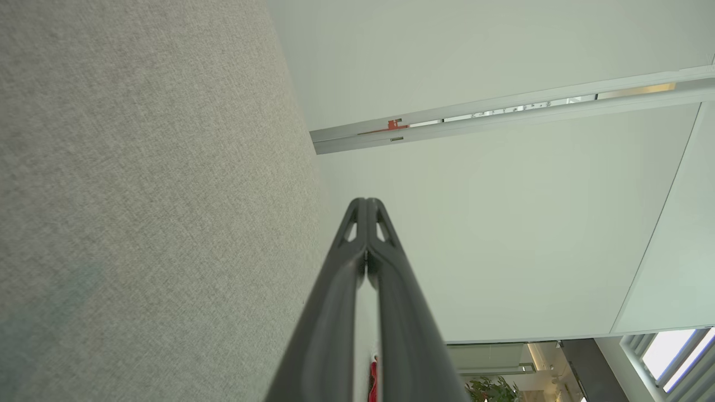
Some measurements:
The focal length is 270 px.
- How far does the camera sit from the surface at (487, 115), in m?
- 0.674 m.
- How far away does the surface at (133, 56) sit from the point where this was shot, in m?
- 0.153 m.
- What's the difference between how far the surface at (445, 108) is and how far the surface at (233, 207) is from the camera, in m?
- 0.458 m.
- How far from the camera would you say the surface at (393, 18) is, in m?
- 0.597 m.
